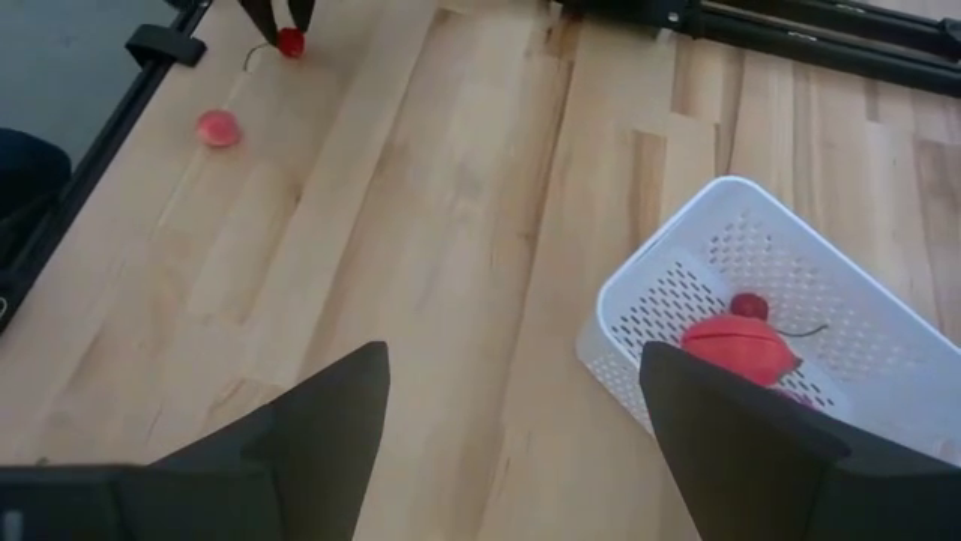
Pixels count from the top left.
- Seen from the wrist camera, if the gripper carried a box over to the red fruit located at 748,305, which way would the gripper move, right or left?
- right
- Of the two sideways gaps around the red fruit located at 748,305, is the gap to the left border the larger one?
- yes
